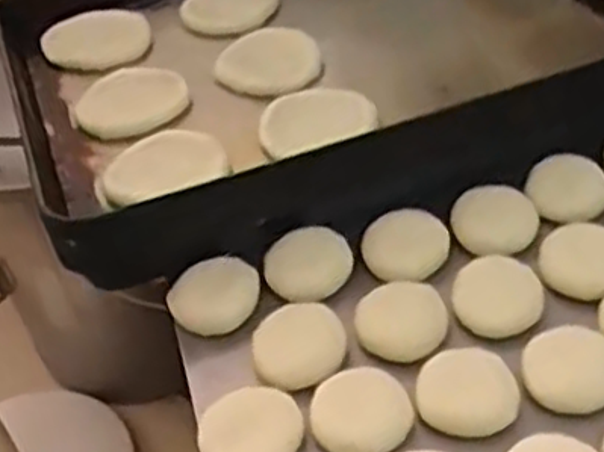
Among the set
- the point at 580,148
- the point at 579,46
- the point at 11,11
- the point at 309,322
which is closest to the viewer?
the point at 309,322

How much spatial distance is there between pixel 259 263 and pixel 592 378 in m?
0.27

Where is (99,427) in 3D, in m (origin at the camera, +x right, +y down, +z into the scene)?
(-0.343, 0.341, 1.644)

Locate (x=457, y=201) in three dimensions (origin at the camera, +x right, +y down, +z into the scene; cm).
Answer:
(12.9, -2.0, 78.0)

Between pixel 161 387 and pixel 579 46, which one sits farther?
pixel 161 387

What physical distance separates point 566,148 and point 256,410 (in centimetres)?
36.3

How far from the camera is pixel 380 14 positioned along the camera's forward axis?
986 millimetres

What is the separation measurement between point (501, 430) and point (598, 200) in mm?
239

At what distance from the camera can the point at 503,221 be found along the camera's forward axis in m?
0.76

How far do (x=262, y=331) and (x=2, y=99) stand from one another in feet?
2.52

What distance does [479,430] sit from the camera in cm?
62.8

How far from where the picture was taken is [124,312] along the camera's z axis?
5.255 ft

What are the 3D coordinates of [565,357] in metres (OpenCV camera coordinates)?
(0.185, 0.092, 0.662)

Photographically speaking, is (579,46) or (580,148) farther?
(579,46)

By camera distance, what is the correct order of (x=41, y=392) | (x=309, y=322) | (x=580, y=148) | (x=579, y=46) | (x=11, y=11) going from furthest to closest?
(x=41, y=392), (x=11, y=11), (x=579, y=46), (x=580, y=148), (x=309, y=322)

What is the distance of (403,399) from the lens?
2.108ft

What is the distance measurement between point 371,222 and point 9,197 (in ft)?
2.55

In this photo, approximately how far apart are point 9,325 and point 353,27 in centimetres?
90.8

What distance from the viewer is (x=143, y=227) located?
733 mm

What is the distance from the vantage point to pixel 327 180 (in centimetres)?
76.0

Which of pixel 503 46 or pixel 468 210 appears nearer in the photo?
pixel 468 210

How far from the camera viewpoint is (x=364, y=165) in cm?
76.2

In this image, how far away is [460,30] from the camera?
942mm
